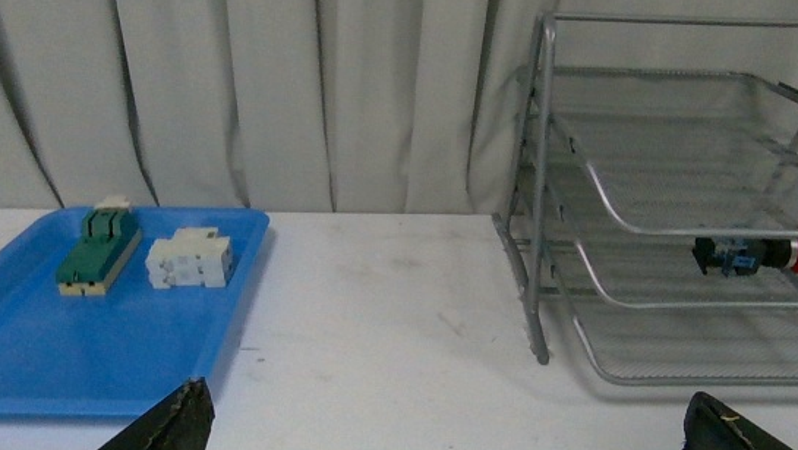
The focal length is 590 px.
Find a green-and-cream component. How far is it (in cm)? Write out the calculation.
Pixel: (98, 251)
Endpoints: (79, 240), (125, 265)
Size in pixels = √((125 − 79)² + (265 − 240)²) = 52 px
Physical size ≈ 5.5 cm
Distance from the camera = focal length × physical size / size in pixels = 590 × 5.5 / 52 = 62.4 cm
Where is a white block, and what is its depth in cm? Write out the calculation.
Pixel: (192, 260)
Endpoints: (147, 259), (231, 257)
Size in pixels = √((231 − 147)² + (259 − 257)²) = 84 px
Physical size ≈ 8.4 cm
Distance from the camera = focal length × physical size / size in pixels = 590 × 8.4 / 84 = 59.0 cm
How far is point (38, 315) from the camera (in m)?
0.56
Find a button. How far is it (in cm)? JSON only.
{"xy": [756, 257], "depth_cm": 51.8}
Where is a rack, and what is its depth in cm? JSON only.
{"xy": [546, 197], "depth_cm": 52.6}
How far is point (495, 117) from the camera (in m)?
0.66
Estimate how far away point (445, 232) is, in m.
0.72
